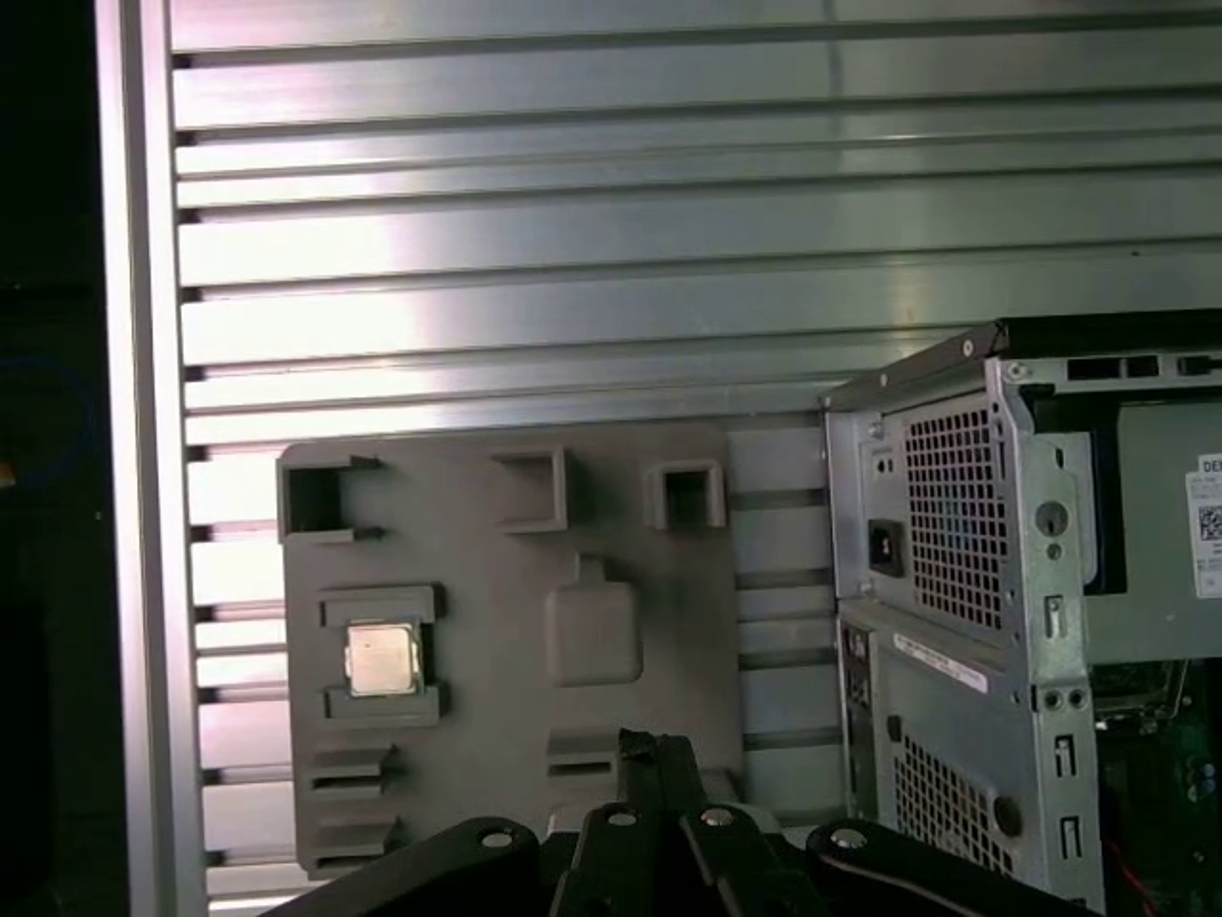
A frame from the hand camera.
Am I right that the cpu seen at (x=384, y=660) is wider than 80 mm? no
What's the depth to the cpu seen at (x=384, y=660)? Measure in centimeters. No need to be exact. 35 cm
